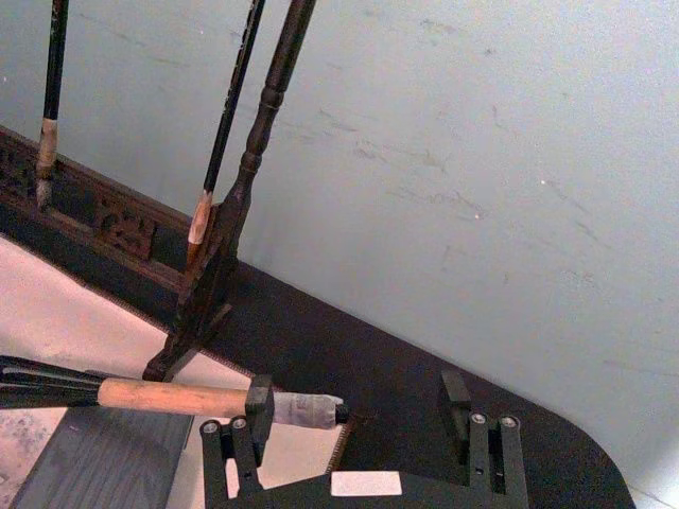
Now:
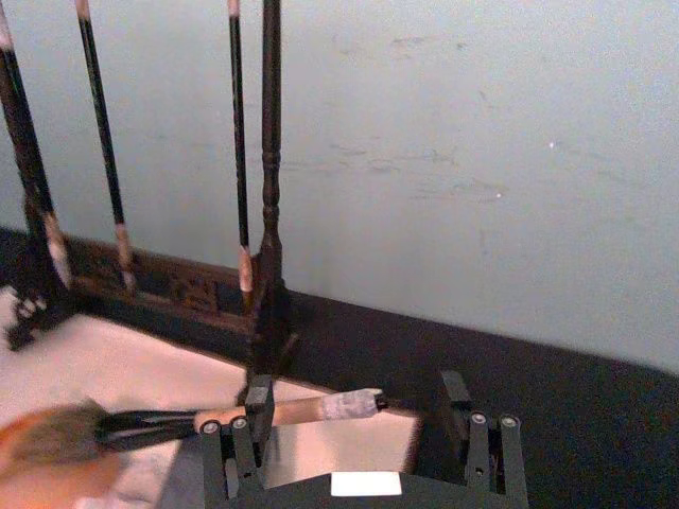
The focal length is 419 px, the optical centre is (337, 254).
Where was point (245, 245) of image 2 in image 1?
[209, 190]
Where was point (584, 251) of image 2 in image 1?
[537, 295]
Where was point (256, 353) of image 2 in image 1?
[186, 318]
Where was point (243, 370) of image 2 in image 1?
[163, 334]
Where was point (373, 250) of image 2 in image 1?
[332, 237]
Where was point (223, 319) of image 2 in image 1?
[152, 268]
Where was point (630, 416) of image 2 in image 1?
[539, 462]
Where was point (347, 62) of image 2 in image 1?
[368, 26]
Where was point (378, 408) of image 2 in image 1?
[336, 421]
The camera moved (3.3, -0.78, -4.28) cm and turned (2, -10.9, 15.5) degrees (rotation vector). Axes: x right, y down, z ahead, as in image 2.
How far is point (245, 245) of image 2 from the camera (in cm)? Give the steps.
Match in image 1: (209, 190)
Lens distortion: small
Corrected for the turn = (209, 190) rotated by (-2, 10.9, -15.5) degrees = (282, 231)
Shift in x = 282 − 245 = 37 px
Pixels from centre = 282 − 337 = -55 px
Depth = (focal length × move right − pixels from centre × move ahead) ÷ shift = (419 × 3.3 − (-55) × (-4.28)) ÷ 37 = (1382.7 − 235.4) ÷ 37 = 1147.3 ÷ 37 = 31.0 cm
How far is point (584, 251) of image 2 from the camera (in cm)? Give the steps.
Match in image 1: (537, 295)
Lens distortion: small
Corrected for the turn = (537, 295) rotated by (-2, 10.9, -15.5) degrees = (652, 242)
Shift in x = 652 − 584 = 68 px
Pixels from centre = 652 − 337 = 315 px
Depth = (focal length × move right − pixels from centre × move ahead) ÷ shift = (419 × 3.3 − 315 × (-4.28)) ÷ 68 = (1382.7 − (-1348.2)) ÷ 68 = 2730.9 ÷ 68 = 40.2 cm
